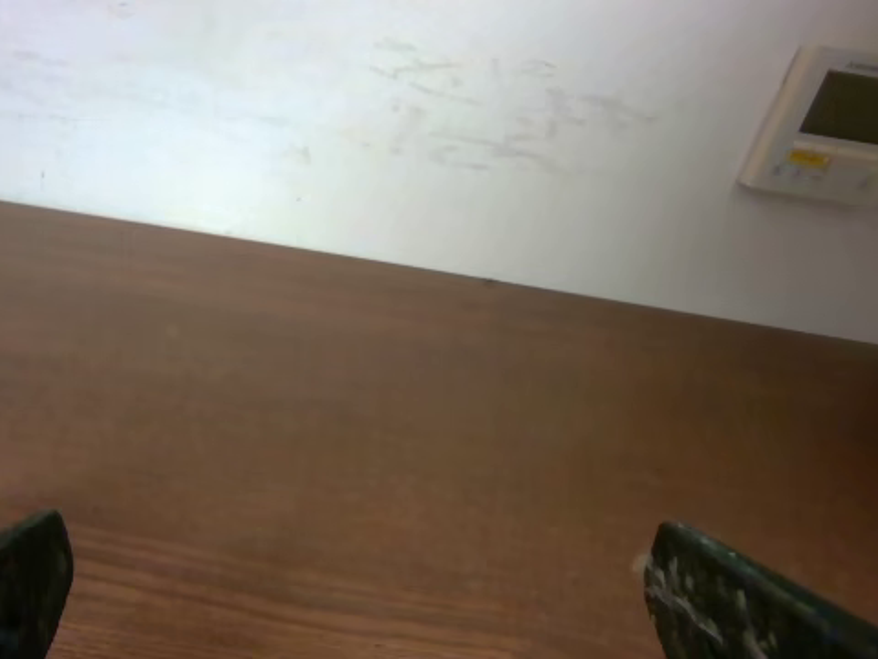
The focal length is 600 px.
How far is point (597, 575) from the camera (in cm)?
31.3
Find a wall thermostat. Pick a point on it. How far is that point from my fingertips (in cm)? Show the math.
Where the fingertips would meet: at (363, 547), depth ≈ 9.5 cm
Wall thermostat: at (851, 116), depth ≈ 52.3 cm
Forward = object depth − fingertip depth = 52.3 − 9.5 = 42.8 cm
Right of the fingertips ≈ 43.4 cm
Down from the fingertips ≈ -22.4 cm
Total distance = √(forward² + right² + down²) = √(42.8² + 43.4² + (-22.4)²) = 64.9 cm
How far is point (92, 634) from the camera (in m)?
0.246
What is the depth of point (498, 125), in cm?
55.7
